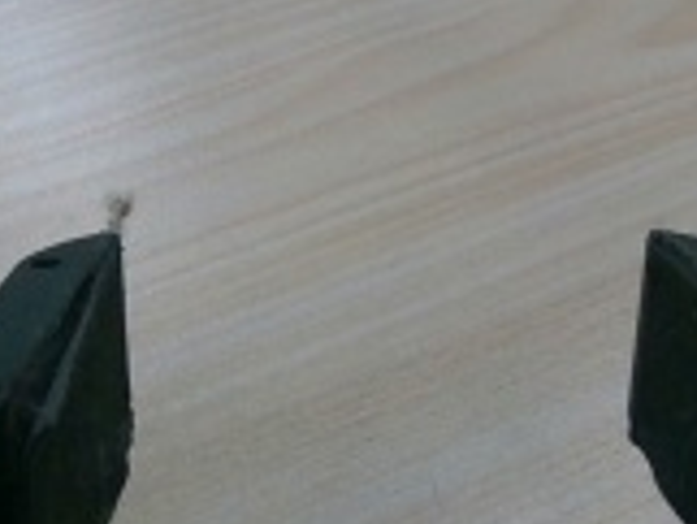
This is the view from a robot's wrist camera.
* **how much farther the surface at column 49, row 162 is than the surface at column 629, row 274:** 2.6 cm.
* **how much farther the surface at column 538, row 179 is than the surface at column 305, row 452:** 4.1 cm.
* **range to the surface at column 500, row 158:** 18.7 cm.
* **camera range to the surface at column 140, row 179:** 18.7 cm.
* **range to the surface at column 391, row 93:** 20.4 cm.
